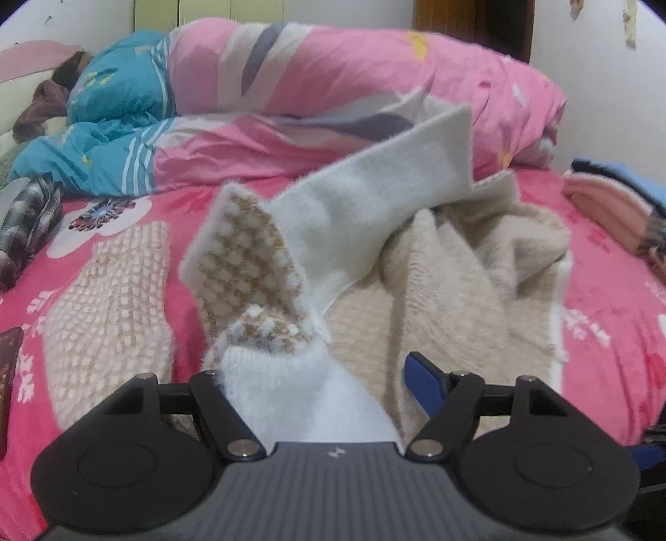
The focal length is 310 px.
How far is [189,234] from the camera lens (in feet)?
1.246

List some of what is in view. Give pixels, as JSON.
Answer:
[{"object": "tan checked panel", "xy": [239, 260]}, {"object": "pink floral bed sheet", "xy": [616, 291]}]

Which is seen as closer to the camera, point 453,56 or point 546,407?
point 546,407

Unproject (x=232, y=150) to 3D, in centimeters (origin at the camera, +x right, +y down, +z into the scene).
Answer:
(-18.4, -24.0, 50.1)

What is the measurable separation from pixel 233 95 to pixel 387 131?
29.2 cm

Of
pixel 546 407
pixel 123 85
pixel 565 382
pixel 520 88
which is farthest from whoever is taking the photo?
pixel 520 88

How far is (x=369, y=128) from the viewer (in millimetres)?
476

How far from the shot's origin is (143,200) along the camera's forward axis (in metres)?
0.465

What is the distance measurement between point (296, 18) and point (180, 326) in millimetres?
2586

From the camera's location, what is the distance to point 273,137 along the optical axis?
49.4cm

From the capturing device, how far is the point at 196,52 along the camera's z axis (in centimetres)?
43.2

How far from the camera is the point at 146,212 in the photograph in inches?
17.10

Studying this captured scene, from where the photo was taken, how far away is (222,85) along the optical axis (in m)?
0.466

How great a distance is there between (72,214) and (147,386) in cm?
58.7

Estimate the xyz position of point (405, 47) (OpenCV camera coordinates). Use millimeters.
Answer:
(137, -462, 464)

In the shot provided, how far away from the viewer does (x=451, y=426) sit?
6.8 cm

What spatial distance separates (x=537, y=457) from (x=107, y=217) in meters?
0.591

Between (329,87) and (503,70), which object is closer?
(329,87)
